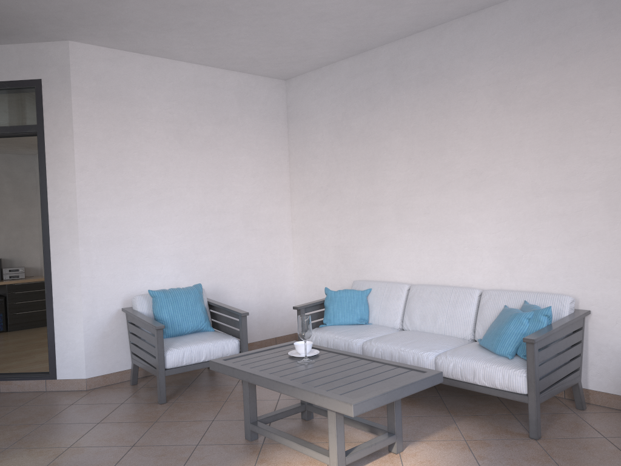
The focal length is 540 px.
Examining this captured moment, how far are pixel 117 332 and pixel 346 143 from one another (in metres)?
2.74

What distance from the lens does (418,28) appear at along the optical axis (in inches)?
177

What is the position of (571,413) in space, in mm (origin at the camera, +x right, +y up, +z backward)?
(1707, -1179, -3516)

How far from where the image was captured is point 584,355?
369 centimetres

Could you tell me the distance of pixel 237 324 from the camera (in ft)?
15.1

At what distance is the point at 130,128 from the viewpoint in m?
4.77

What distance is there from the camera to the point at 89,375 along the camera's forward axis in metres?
4.50

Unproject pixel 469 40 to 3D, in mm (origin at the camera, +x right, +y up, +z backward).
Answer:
(1254, 1511, -4235)

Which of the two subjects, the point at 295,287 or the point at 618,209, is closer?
the point at 618,209

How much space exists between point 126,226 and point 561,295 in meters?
3.52

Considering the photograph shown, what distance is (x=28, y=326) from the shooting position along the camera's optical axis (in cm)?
811

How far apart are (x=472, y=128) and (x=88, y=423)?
3.57m

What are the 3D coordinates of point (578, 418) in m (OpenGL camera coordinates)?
(1.70, -1.18, -3.42)

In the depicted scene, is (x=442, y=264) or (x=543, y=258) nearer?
(x=543, y=258)

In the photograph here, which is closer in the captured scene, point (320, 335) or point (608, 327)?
point (608, 327)

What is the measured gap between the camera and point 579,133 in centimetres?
365

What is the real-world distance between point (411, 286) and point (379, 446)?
72.2 inches

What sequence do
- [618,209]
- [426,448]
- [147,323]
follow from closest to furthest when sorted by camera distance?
[426,448] → [618,209] → [147,323]

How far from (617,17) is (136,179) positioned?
12.7 feet

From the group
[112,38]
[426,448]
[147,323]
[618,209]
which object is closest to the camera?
[426,448]

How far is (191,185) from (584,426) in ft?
12.3

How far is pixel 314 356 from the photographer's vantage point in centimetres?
342

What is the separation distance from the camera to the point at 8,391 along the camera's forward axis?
178 inches
